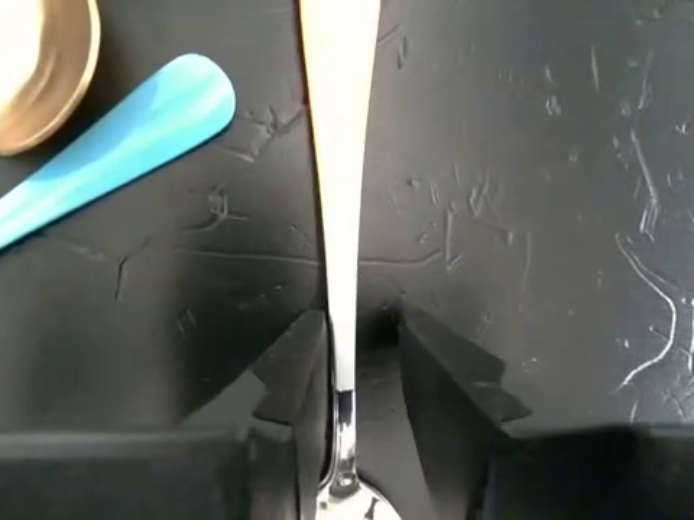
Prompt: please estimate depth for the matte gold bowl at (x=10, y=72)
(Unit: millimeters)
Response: ~84 mm.

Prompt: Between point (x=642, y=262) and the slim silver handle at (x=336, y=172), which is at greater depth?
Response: Point (x=642, y=262).

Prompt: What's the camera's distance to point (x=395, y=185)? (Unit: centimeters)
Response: ~11.2 cm.

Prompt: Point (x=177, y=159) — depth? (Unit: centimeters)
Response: ~10.1 cm.

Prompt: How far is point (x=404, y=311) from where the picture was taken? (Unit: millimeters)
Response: ~104 mm.

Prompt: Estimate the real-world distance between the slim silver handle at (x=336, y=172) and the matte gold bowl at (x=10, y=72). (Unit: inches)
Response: ~2.7 in.

